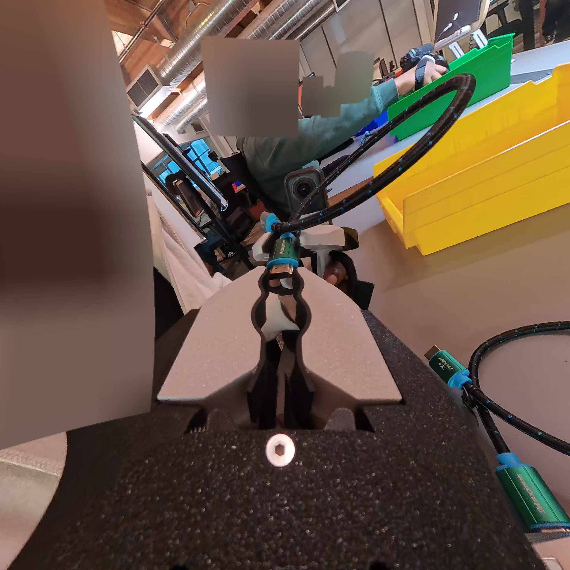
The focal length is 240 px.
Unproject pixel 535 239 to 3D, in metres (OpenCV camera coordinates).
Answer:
(0.287, -0.052, 0.274)

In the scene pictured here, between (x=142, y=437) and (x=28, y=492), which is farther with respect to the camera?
(x=28, y=492)

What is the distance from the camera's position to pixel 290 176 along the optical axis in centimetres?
26.6

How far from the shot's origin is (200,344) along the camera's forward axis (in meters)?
0.08

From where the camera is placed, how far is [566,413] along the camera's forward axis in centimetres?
16.1

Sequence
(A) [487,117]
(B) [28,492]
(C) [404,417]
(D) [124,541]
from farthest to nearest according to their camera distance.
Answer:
(A) [487,117]
(B) [28,492]
(C) [404,417]
(D) [124,541]

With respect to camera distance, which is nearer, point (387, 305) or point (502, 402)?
point (502, 402)

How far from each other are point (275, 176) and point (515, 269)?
0.89 metres

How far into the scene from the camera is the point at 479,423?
18.0 centimetres

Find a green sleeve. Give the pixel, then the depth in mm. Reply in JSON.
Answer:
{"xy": [308, 148], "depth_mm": 869}

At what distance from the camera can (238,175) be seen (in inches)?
41.42

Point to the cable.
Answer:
(432, 123)

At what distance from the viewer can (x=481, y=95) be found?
0.64 meters

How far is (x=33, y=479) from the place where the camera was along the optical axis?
131mm

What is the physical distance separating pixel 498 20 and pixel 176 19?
4.75m

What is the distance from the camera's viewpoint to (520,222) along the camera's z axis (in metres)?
0.30

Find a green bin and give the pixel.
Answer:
[447,92]

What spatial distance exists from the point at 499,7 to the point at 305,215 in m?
5.16

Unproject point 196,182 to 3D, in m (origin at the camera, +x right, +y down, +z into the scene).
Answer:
(-0.258, -0.300, 0.699)

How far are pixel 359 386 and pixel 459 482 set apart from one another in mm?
26
